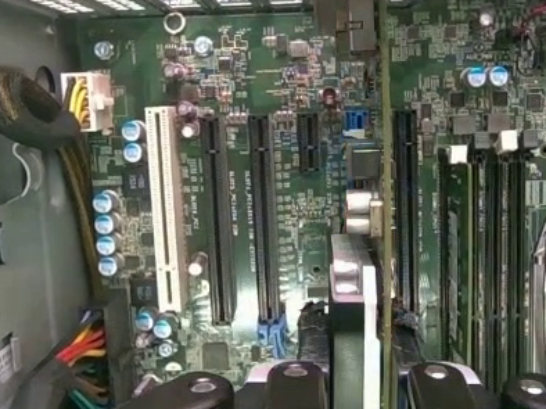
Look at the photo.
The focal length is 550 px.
Query: Estimate, in the real 3D scene, the distance from the surface at (46, 45) to the motherboard located at (275, 97). A rough figure will do.
Result: About 0.09 metres
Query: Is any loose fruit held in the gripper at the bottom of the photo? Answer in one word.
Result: No
Query: How far away from the viewer does the motherboard located at (275, 97) sit? A rough figure will do.
Result: About 0.23 metres
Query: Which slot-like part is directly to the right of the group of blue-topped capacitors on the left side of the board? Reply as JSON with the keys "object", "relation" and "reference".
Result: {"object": "long white slot", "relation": "right of", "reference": "blue-topped capacitors"}
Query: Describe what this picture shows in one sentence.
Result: It shows a close view of the inside of a computer, with a green circuit board carrying expansion slots, memory slots, capacitors and cables, and dark gripper parts along the bottom edge.
